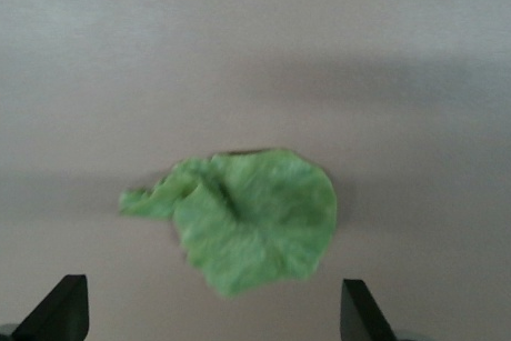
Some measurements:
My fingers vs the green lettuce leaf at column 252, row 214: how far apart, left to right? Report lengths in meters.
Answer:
right by 0.017 meters
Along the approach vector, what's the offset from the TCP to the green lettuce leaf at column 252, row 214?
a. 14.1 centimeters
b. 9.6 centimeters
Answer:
a
